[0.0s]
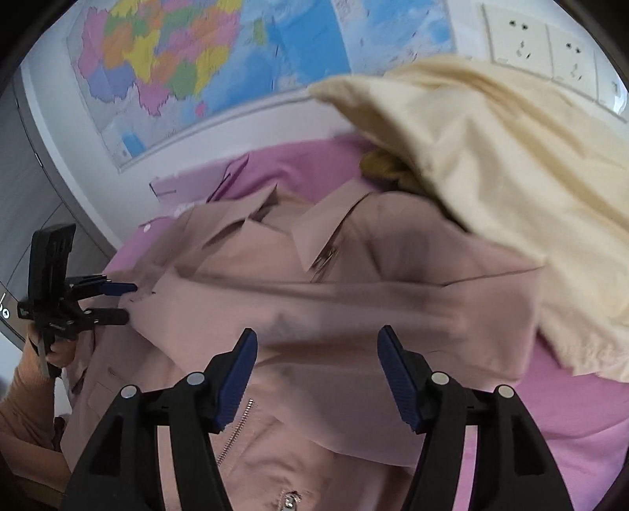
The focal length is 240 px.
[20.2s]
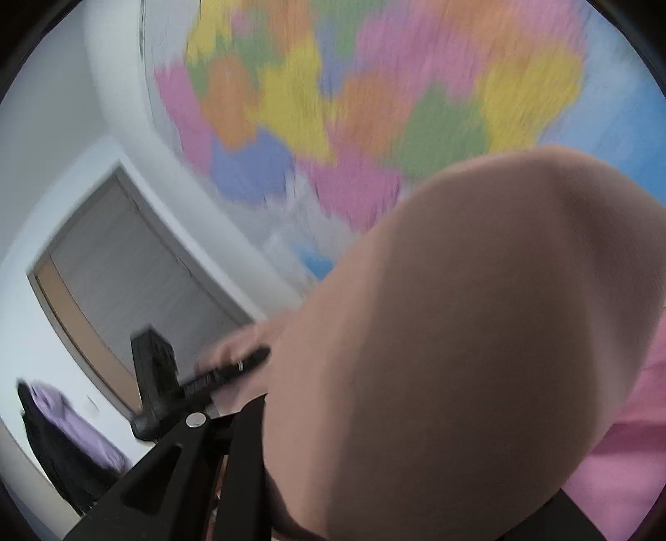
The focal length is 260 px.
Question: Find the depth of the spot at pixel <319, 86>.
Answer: 16.5 centimeters

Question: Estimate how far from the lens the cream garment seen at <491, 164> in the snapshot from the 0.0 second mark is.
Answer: 11.1 centimeters

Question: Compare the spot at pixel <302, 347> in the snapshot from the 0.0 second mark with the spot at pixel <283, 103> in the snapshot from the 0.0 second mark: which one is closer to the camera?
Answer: The spot at pixel <302, 347> in the snapshot from the 0.0 second mark

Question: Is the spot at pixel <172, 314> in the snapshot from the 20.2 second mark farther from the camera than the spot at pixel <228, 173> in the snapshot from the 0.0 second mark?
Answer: Yes

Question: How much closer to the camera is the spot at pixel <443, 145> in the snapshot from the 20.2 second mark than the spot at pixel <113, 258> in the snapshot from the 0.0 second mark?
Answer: 28.0 centimeters

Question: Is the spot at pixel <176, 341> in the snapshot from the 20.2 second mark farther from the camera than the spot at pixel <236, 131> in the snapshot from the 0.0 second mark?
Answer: Yes

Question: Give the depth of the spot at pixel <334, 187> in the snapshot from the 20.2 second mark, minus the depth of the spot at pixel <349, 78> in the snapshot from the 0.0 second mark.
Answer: 10.6 centimeters

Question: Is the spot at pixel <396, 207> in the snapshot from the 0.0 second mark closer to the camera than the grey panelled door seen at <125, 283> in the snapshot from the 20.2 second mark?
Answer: Yes

